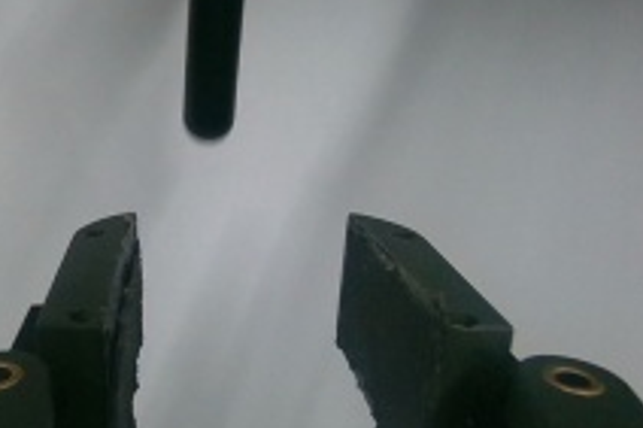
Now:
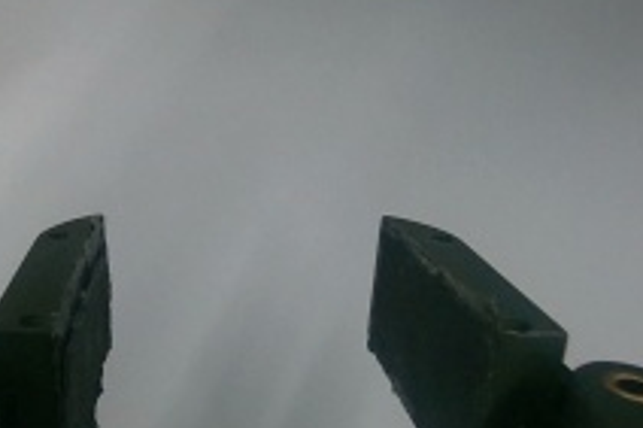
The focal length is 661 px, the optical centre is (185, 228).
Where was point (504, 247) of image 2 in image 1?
hidden
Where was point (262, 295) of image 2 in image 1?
[193, 348]
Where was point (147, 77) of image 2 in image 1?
[65, 117]
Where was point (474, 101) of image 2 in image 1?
[400, 121]
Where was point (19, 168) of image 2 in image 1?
out of view
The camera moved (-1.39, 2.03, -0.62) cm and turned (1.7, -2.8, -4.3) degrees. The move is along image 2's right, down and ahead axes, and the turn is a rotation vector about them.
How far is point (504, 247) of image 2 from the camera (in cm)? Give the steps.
In image 1: hidden, so can't triangulate
Depth: about 20.0 cm
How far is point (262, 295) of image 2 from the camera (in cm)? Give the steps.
In image 1: (193, 348)
Lens distortion: small
Corrected for the turn = (193, 348) rotated by (-1.7, 2.8, 4.3) degrees = (216, 370)
Disparity in y = 370 - 295 = 75 px
Pixels from centre = 370 - 228 = 142 px
Depth = (focal length * move down - pixels from centre * move ahead) / disparity = (661 * 2.03 - 142 * (-0.62)) / 75 = (1341.83 - (-88.04)) / 75 = 1429.87 / 75 = 19.1 cm
